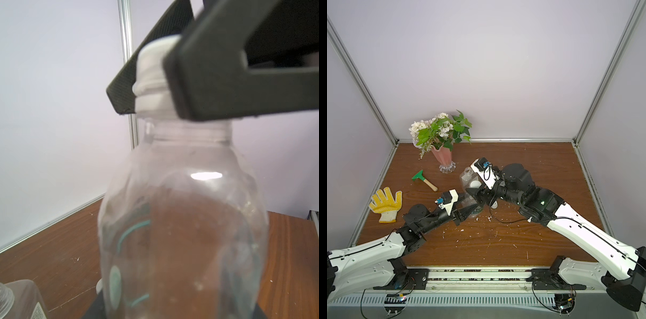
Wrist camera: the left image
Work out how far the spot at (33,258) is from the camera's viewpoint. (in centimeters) about 42.8 centimeters
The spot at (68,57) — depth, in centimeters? about 56.3 centimeters
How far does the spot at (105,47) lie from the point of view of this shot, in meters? about 0.653 meters
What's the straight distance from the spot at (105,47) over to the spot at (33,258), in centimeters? about 63.5 centimeters
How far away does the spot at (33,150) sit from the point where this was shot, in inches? about 20.6 inches
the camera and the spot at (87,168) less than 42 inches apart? yes
